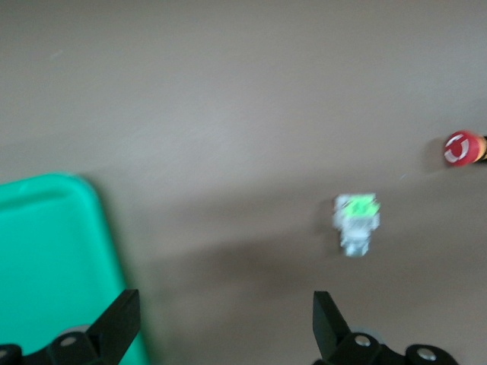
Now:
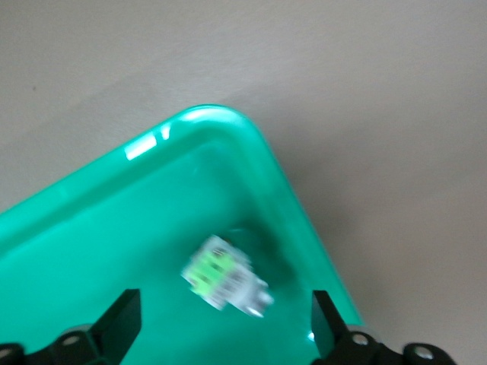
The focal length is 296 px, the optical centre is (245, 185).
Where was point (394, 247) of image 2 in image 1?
[194, 309]
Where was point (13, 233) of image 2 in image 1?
out of view
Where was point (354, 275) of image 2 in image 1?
[160, 323]
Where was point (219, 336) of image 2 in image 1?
[42, 347]
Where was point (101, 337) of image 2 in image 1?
on the gripper
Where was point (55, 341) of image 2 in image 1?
on the gripper
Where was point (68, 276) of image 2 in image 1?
out of view
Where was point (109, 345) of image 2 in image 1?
on the gripper
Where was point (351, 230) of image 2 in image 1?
[162, 288]
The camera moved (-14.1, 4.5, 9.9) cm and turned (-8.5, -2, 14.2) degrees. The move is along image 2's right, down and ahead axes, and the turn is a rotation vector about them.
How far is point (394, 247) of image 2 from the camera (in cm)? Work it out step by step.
In image 1: (194, 309)
Lens distortion: small
Corrected for the turn = (194, 309) rotated by (8.5, 2, -14.2) degrees = (232, 267)
Disparity in x = 232 − 394 = -162 px
Pixels from centre = 232 − 245 = -13 px
Depth = (focal length × move right − pixels from centre × move ahead) ÷ disparity = (296 × (-14.1) − (-13) × 9.9) ÷ (-162) = (-4173.6 − (-128.7)) ÷ (-162) = -4044.9 ÷ (-162) = 25.0 cm
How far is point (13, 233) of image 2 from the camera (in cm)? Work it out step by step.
In image 1: out of view, so can't triangulate
Depth by eye ≈ 19.5 cm
